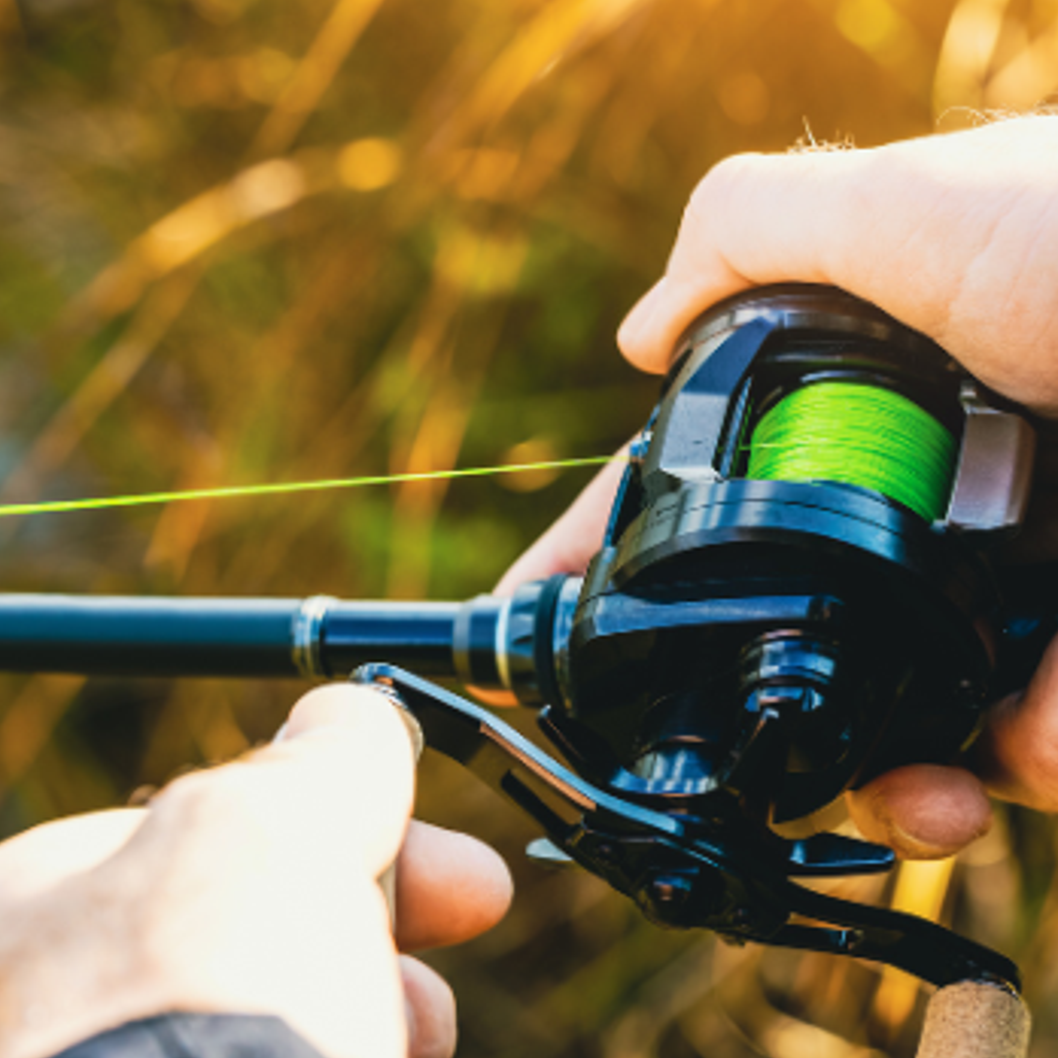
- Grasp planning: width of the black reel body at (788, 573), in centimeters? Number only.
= 5.8
